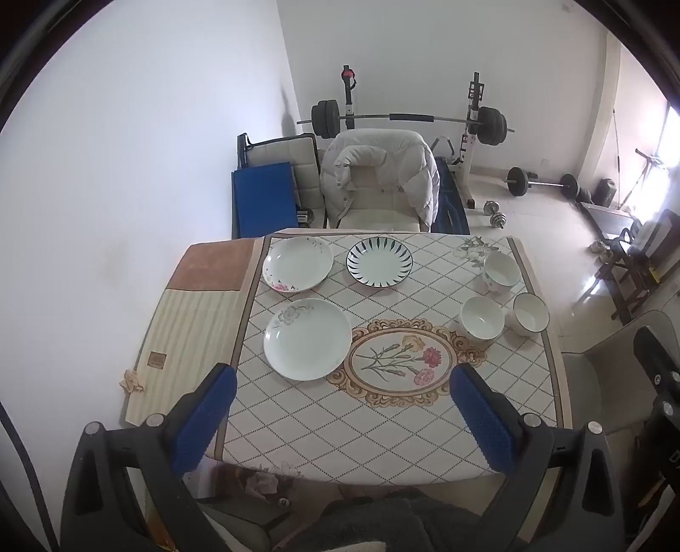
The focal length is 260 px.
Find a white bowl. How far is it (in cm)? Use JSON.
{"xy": [482, 316], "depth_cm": 58.4}
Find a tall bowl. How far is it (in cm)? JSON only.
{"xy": [501, 271], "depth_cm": 65.0}
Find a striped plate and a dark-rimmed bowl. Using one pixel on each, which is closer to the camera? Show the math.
Striped plate: pixel (380, 262), depth ≈ 72.1 cm
Dark-rimmed bowl: pixel (529, 314), depth ≈ 55.6 cm
Depths: 55.6 < 72.1
Closer to the camera: dark-rimmed bowl
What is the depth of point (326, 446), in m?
0.46
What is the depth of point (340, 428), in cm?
48.0
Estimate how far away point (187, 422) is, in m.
0.07
